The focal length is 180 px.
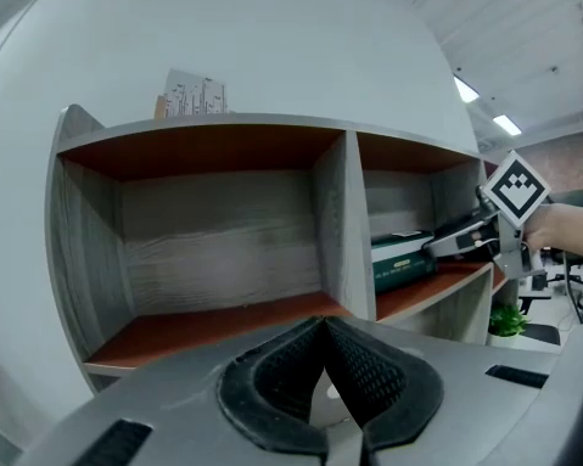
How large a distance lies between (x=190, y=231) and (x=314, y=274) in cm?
20.2

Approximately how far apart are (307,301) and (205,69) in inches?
16.91

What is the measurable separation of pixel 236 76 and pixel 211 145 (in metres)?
0.20

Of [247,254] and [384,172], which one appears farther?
[384,172]

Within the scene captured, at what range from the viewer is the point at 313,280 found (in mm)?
298

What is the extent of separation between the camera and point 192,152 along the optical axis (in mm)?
187

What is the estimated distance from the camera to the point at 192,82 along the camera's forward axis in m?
0.21

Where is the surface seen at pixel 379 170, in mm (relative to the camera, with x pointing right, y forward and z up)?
(171, 324, 123)

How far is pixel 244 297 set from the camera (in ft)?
0.90

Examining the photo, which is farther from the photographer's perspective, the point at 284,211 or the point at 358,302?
the point at 284,211

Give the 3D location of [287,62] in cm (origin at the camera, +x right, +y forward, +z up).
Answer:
(-1.7, 28.0, 33.2)

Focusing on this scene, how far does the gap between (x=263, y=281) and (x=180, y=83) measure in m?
0.31

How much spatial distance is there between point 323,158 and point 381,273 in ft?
0.58

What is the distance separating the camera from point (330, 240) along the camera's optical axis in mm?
244

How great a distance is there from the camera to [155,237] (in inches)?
9.56

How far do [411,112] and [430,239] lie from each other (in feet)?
1.12

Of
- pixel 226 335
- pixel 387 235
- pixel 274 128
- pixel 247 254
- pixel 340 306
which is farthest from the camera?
pixel 387 235

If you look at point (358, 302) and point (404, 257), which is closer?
point (358, 302)

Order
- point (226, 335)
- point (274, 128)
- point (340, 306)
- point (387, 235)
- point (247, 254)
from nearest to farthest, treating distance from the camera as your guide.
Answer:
point (274, 128), point (226, 335), point (340, 306), point (247, 254), point (387, 235)

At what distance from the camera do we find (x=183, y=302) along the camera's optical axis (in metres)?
0.25

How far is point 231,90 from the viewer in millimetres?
262

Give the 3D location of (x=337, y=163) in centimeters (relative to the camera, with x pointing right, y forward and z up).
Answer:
(5.1, 19.6, 7.9)

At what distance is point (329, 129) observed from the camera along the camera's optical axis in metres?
0.17
